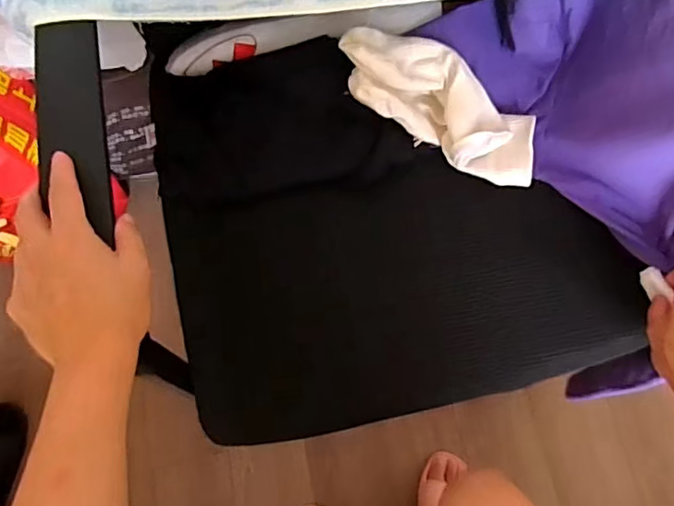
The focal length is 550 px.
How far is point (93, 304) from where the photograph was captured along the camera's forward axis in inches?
12.67

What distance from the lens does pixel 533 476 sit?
0.90 m

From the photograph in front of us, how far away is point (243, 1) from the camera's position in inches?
19.53

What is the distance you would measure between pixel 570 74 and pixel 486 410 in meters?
0.58

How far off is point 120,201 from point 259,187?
0.55 metres

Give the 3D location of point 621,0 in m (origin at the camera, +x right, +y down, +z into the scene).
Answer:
(0.257, -0.228, 0.499)

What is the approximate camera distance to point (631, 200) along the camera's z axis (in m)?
0.55

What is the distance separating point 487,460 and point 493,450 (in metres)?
0.02

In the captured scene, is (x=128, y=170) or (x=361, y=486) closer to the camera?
(x=361, y=486)

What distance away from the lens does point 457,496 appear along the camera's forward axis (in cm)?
49.8

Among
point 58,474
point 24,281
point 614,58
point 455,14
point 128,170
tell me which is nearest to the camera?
point 58,474

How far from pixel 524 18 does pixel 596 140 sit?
142 millimetres

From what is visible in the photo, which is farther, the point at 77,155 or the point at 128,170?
the point at 128,170

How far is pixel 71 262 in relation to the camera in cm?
32.7

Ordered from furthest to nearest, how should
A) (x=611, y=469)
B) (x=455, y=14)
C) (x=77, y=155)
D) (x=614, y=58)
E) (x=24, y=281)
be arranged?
(x=611, y=469)
(x=455, y=14)
(x=614, y=58)
(x=77, y=155)
(x=24, y=281)

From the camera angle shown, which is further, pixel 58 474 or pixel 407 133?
pixel 407 133

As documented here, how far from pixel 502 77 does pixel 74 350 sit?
49.0cm

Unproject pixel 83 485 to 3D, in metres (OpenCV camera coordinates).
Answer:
(-0.123, 0.112, 0.267)

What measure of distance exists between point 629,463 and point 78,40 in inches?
37.86

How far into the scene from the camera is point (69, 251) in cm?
33.1

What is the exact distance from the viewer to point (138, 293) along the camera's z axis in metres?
0.34

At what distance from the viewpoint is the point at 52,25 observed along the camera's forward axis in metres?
0.43

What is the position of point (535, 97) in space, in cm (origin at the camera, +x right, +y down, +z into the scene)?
(21.3, -16.6, 59.1)
